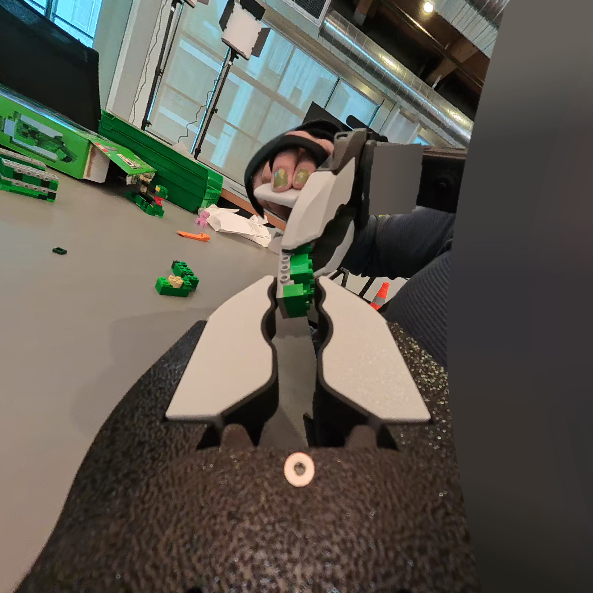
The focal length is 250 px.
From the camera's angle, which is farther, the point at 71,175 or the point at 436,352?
the point at 71,175

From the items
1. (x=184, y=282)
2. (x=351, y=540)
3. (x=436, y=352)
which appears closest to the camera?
(x=351, y=540)

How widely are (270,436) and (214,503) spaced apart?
0.503 ft

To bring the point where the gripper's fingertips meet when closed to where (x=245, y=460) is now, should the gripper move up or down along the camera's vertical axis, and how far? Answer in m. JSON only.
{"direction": "down", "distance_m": 0.042}

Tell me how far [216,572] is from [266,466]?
1.6 centimetres

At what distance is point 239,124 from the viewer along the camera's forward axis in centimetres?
384.8

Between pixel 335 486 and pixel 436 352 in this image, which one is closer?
pixel 335 486

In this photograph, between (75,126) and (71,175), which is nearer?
(71,175)

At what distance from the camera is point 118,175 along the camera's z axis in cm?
64.5

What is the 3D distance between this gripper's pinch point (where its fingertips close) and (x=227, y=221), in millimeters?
612

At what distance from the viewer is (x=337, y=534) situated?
0.042 meters

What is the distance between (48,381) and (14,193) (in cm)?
31.8

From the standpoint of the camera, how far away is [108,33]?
309.0 centimetres

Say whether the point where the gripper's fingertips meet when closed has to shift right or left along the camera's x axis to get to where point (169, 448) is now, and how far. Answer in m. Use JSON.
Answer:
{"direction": "left", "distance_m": 0.029}

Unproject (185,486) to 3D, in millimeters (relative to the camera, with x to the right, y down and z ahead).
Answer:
(-21, 36, 47)

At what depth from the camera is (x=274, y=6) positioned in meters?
2.841

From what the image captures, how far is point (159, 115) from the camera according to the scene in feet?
12.198

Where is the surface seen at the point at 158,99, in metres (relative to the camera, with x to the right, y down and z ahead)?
(-2.031, -2.889, 3.657)

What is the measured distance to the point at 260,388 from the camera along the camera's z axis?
0.070 metres

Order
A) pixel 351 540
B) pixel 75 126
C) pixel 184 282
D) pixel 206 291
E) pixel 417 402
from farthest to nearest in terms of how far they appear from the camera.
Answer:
pixel 75 126 → pixel 206 291 → pixel 184 282 → pixel 417 402 → pixel 351 540

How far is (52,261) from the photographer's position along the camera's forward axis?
0.231 meters

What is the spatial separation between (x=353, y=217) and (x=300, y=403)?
0.563 ft

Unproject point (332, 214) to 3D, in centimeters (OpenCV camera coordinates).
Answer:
(2.3, -5.2, 15.8)

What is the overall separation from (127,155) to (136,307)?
51.9 centimetres

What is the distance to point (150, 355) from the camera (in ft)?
0.633

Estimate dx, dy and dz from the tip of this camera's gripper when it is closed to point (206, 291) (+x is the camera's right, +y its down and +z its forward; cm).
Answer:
(-12.2, 0.2, 19.0)

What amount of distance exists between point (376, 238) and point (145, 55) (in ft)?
15.870
